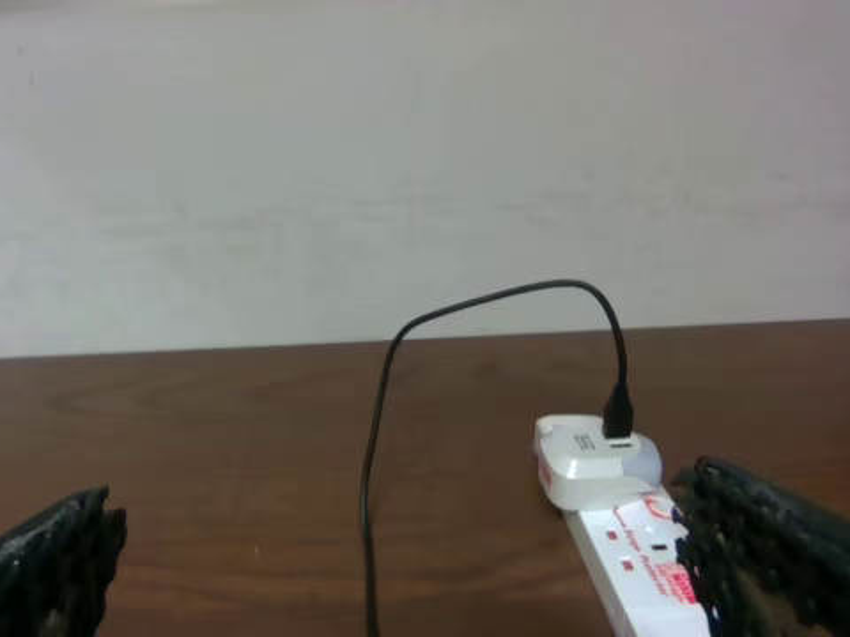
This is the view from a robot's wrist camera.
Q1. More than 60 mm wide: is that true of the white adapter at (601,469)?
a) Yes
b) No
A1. a

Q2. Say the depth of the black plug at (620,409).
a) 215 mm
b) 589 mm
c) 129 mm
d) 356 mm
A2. d

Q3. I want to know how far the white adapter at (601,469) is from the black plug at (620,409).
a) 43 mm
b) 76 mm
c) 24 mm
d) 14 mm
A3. a

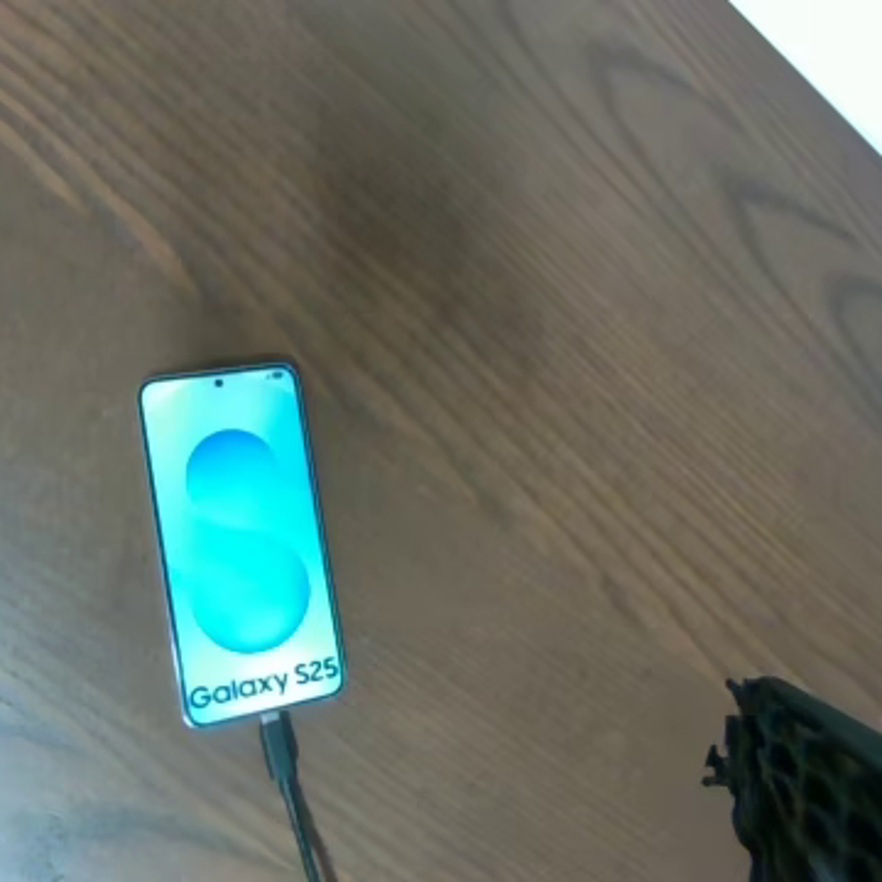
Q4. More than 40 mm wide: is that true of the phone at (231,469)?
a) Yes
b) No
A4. a

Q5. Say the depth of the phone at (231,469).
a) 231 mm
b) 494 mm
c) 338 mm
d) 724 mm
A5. c

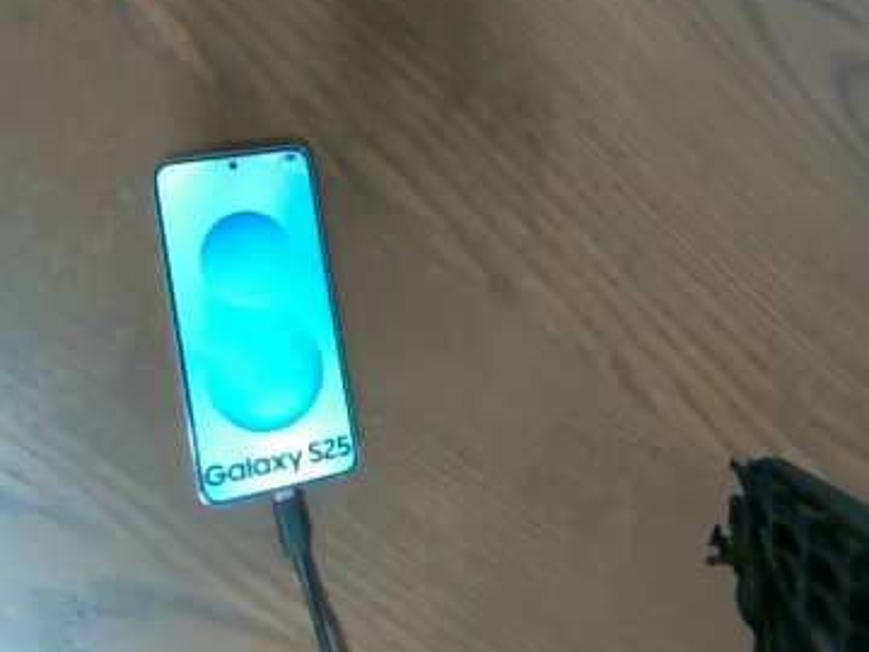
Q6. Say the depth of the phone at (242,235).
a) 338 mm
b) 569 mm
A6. a

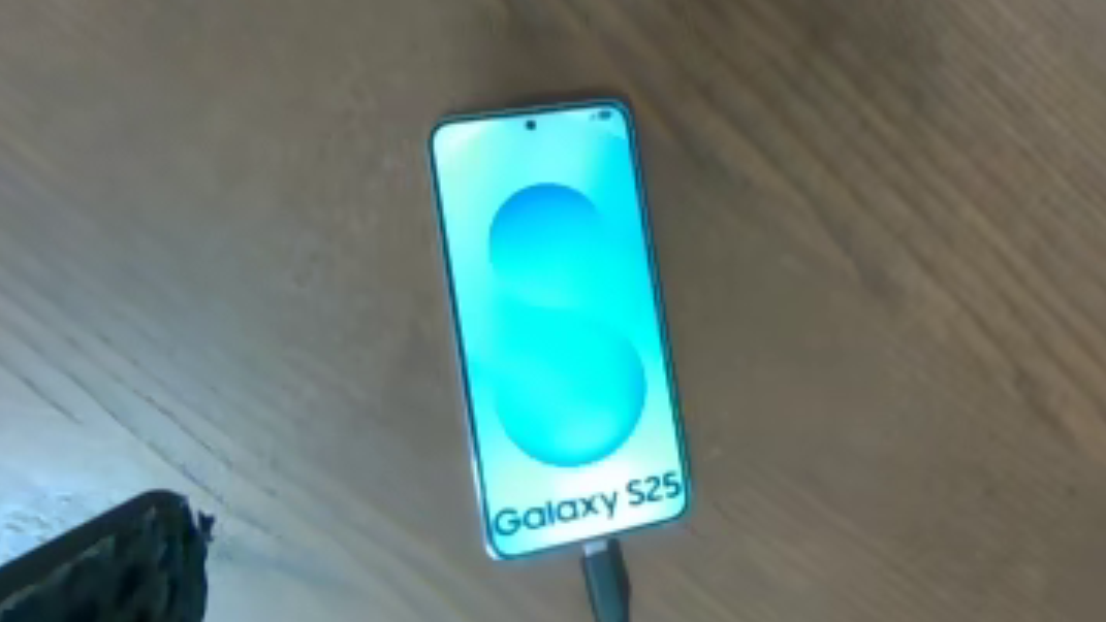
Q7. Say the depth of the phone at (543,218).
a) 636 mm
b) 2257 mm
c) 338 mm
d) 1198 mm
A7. c

